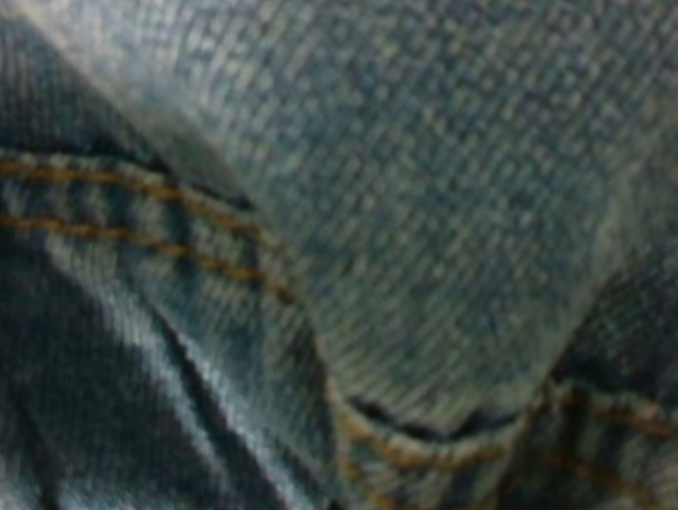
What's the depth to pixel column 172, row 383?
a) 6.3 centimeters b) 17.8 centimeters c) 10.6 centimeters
c

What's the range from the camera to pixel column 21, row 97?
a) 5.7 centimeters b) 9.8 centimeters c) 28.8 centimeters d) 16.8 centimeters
b

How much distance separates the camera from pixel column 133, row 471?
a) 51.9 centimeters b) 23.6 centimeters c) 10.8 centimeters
c

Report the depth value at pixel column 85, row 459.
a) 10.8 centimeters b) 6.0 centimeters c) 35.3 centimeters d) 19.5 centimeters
a

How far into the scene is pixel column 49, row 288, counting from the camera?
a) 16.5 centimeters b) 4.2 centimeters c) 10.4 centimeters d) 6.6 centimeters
c

